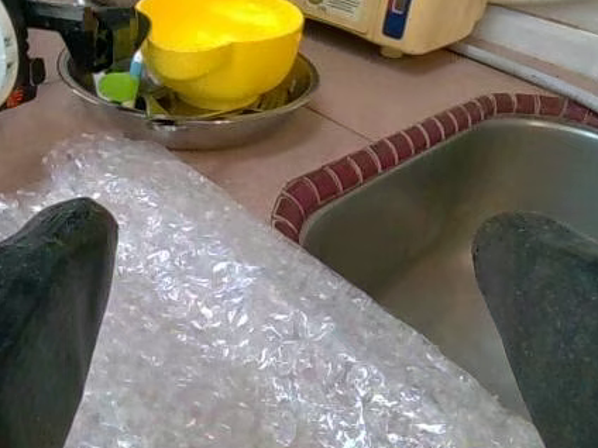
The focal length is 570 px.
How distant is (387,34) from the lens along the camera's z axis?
17.05 inches

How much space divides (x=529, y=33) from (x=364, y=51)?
15.9 cm

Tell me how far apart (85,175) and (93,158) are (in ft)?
0.034

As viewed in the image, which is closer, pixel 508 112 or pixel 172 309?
pixel 172 309

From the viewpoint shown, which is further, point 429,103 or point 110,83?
point 429,103

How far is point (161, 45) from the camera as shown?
0.958ft

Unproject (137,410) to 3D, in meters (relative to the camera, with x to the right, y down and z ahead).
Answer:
(-0.043, 0.049, 0.149)

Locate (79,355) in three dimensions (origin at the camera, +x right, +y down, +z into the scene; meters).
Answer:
(-0.032, 0.019, 0.081)

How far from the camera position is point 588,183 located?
452 mm

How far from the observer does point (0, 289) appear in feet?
0.211

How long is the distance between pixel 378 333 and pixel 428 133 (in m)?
0.238

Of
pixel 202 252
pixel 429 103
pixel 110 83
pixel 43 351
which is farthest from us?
pixel 429 103

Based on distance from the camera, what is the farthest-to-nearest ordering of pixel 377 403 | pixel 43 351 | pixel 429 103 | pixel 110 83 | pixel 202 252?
1. pixel 429 103
2. pixel 110 83
3. pixel 202 252
4. pixel 377 403
5. pixel 43 351

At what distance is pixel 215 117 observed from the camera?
0.306m

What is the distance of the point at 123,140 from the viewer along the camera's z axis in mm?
237

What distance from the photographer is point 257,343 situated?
0.168 meters

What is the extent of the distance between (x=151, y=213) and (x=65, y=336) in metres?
0.134

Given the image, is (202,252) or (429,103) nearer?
(202,252)

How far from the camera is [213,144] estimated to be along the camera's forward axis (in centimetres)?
31.1

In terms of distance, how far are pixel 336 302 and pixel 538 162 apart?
33.1 cm

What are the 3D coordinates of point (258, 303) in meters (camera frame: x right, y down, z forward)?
(-0.013, 0.025, 0.179)

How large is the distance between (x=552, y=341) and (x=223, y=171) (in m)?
0.232

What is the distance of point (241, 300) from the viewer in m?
0.179
